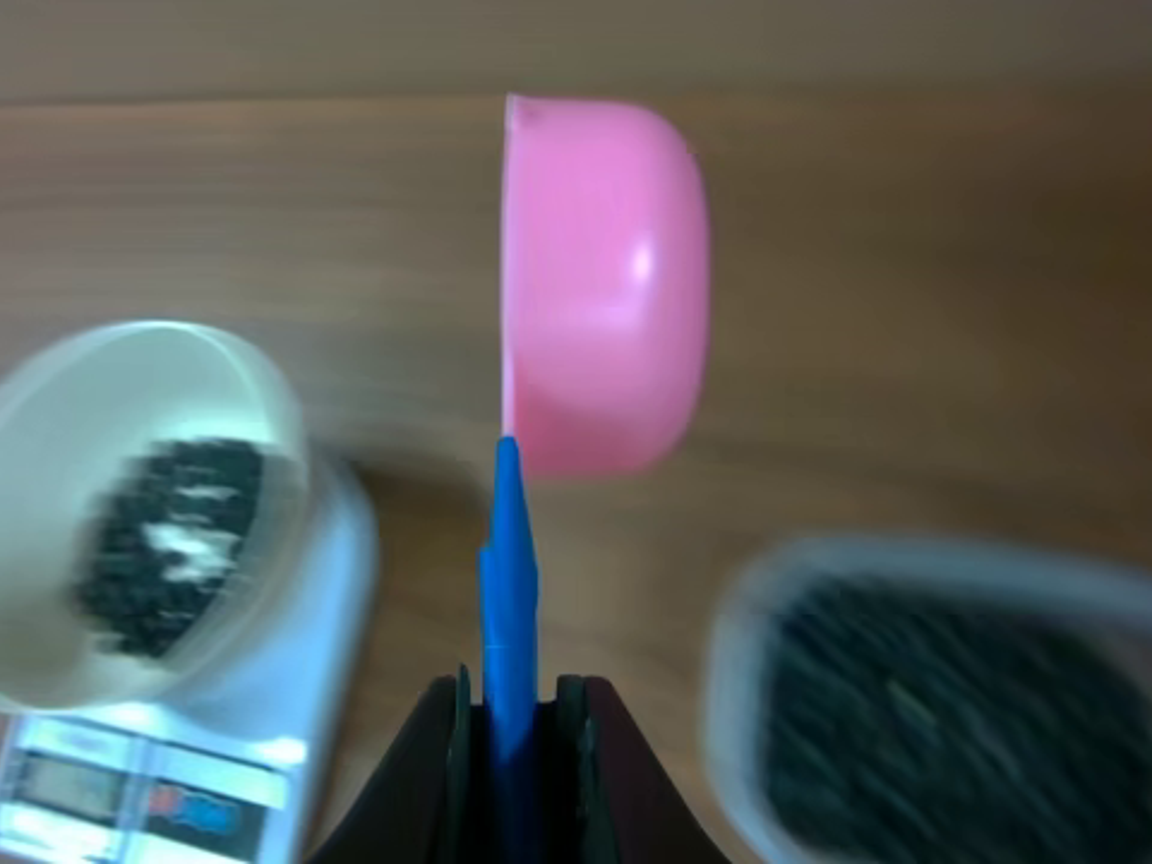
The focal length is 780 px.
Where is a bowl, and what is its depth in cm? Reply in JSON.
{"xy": [135, 385], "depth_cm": 36.6}
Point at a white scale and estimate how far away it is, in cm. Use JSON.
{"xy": [145, 783], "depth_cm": 34.8}
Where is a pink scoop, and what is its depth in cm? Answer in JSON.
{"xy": [606, 214], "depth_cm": 12.7}
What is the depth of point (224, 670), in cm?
33.6
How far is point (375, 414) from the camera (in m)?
0.422
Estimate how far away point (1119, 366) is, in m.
0.349
